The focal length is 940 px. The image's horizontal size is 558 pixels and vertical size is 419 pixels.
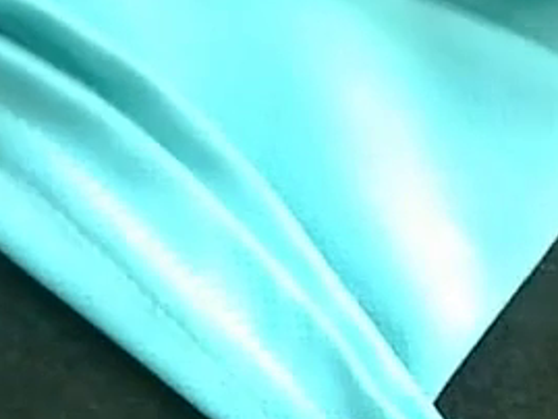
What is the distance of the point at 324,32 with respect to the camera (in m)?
0.145

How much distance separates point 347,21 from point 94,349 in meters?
0.065

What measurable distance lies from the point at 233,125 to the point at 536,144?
4.7cm

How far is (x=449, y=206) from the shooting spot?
0.143 m

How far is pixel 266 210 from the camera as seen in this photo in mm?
142

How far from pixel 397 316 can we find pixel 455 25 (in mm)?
45

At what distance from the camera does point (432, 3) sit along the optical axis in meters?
0.145

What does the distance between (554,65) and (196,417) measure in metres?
0.080

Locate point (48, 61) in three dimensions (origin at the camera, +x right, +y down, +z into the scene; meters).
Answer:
(-0.032, -0.021, 0.144)

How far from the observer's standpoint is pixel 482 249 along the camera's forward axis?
0.473 feet

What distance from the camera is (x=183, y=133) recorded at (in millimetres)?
143

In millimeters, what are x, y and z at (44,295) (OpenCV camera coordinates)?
(-36, 14, 154)

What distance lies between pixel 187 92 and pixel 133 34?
0.43 inches

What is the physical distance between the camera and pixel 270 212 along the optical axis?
0.142 metres

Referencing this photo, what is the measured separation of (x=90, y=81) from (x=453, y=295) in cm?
6.2

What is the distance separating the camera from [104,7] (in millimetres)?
144

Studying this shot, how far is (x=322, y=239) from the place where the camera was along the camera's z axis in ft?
0.468

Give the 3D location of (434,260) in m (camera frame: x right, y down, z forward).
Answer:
(0.024, 0.008, 0.143)
